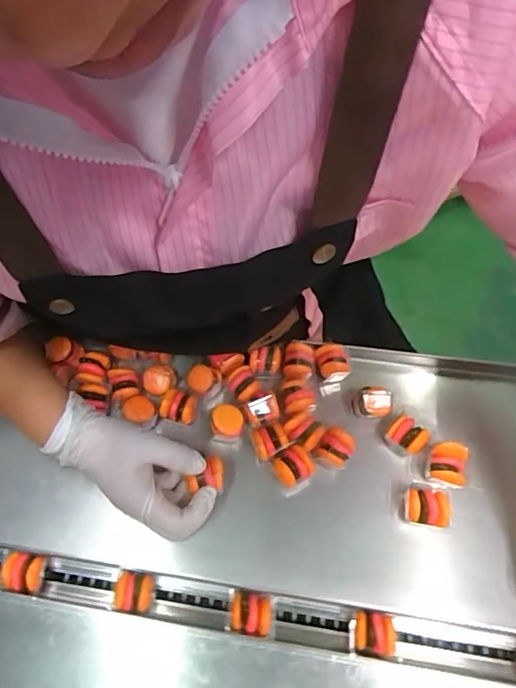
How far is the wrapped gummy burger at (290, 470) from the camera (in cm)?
45.6
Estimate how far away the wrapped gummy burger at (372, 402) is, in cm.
47.7
